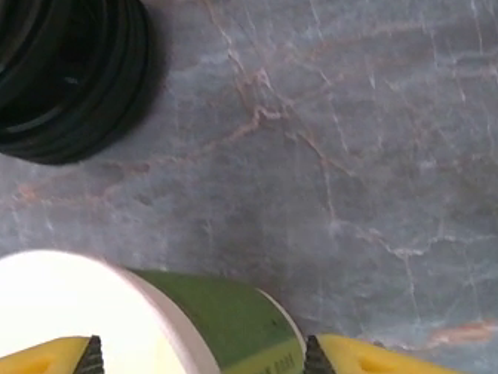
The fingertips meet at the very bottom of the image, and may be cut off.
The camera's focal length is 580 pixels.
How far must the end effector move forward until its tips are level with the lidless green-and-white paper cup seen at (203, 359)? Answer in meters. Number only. 0.020
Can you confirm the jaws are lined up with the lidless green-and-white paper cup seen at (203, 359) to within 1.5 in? Yes.
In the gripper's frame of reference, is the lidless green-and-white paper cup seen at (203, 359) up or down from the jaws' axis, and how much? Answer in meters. down 0.021
